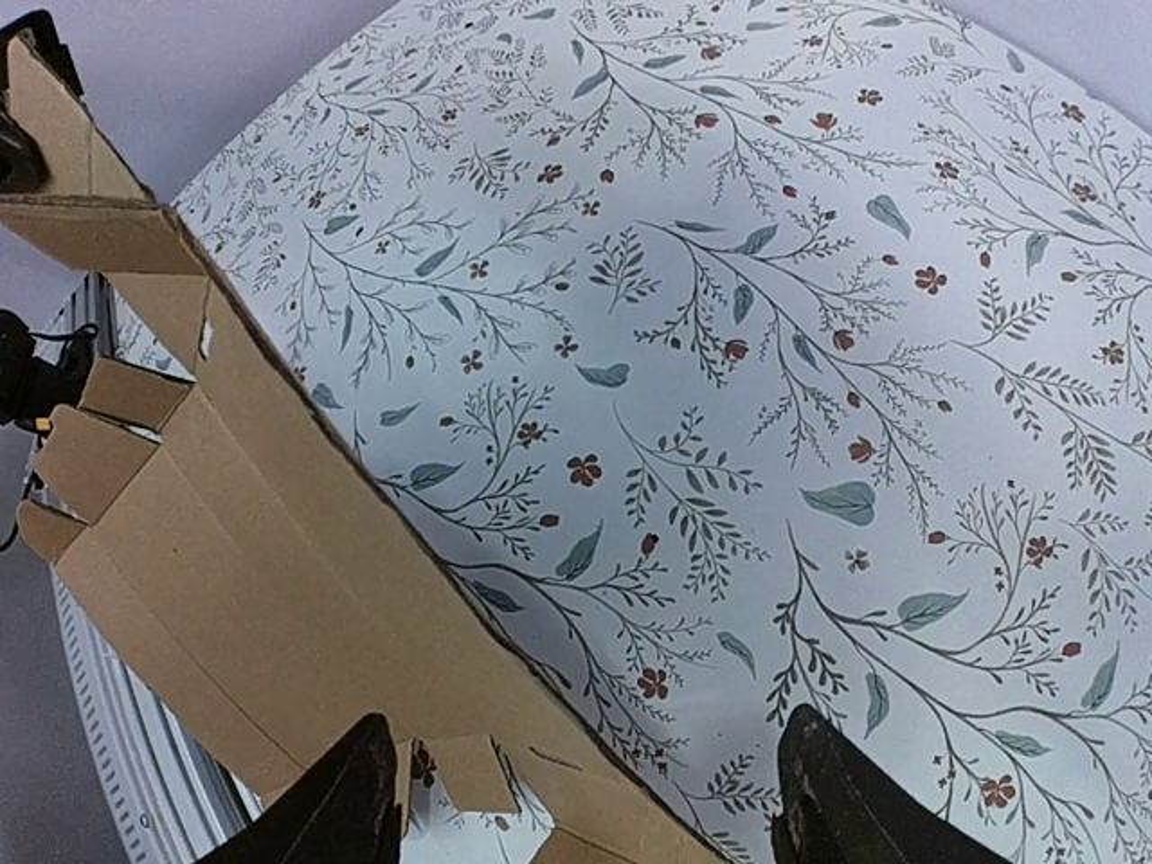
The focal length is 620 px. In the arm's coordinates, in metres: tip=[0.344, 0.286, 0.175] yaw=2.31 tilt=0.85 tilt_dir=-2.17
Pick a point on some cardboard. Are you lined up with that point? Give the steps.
Cardboard: at (234, 549)
Where the gripper would land if it went straight down: (685, 694)
Error right in the picture ≈ -0.163 m
Error up in the picture ≈ 0.053 m
Picture right, in the arm's axes = (cos(yaw), sin(yaw)) = (cos(2.31), sin(2.31)) = (-0.674, 0.739)
Picture up, in the arm's axes = (-sin(yaw), cos(yaw)) = (-0.739, -0.674)
Move = error right * picture right + error up * picture up = -0.163 * (-0.674, 0.739) + 0.053 * (-0.739, -0.674) = (0.071, -0.156) m
Goal = tip + move = (0.344, 0.286) + (0.071, -0.156) = (0.415, 0.130) m
Distance to move = sqrt(0.071^2 + (-0.156)^2) = 0.171 m
Lined up (within 0.02 m)? 0.171 >= 0.02, so no
